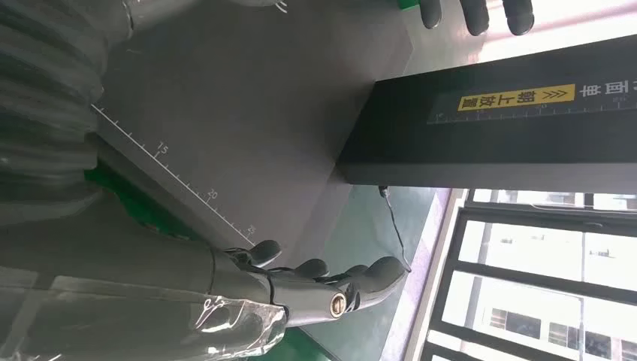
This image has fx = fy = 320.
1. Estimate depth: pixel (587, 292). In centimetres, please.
It's about 193.8 centimetres away.
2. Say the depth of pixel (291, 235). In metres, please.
About 0.286 metres from the camera.
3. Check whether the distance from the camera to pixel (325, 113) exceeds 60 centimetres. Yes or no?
No.
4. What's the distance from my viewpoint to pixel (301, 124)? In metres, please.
Around 0.297 metres.
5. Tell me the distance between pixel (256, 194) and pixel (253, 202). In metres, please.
My estimate is 0.007 metres.
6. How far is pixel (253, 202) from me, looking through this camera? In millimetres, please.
253 millimetres from the camera.
